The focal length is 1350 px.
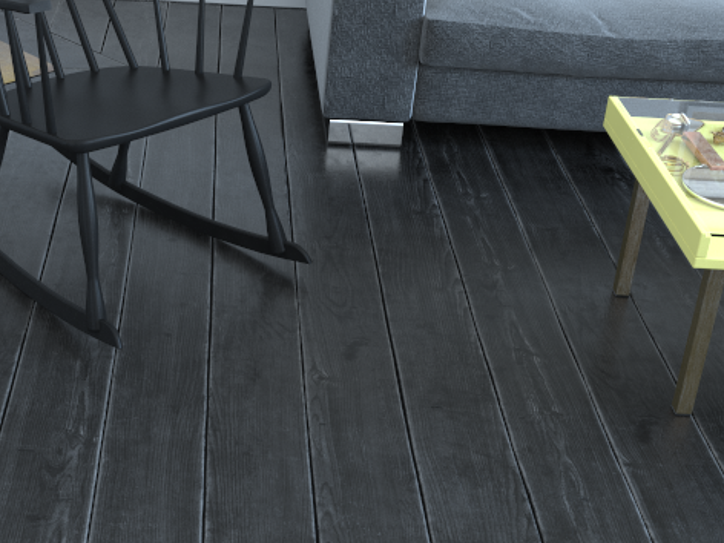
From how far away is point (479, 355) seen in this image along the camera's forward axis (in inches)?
103

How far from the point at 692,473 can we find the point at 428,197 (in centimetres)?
107

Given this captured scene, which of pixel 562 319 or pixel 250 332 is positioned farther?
pixel 562 319

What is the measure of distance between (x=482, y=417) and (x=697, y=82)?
138cm

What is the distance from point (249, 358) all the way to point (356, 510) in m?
0.46

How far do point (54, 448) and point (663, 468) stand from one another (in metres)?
1.02

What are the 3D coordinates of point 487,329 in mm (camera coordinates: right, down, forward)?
(241, 111, 2694)

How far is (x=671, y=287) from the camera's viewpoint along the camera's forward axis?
292 cm

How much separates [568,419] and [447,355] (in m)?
0.27

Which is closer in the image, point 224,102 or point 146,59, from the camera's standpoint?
point 224,102

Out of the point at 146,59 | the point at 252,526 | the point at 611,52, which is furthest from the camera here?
the point at 146,59

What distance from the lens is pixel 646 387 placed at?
8.43 ft

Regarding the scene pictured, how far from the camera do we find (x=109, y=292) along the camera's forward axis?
2664 millimetres

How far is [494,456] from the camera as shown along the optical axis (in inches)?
91.5

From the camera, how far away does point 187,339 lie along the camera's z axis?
254 centimetres

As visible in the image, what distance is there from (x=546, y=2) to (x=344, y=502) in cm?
166

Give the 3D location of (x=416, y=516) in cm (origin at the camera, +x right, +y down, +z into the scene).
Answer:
(8, 38, 216)

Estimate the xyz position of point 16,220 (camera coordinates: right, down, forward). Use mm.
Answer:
(-755, -111, 2893)

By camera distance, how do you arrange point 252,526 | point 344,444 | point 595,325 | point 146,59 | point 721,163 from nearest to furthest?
point 252,526, point 344,444, point 595,325, point 146,59, point 721,163

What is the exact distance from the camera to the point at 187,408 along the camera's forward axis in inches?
92.2

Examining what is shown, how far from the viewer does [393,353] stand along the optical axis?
102 inches

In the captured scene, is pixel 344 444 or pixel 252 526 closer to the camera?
pixel 252 526

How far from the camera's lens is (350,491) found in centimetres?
219
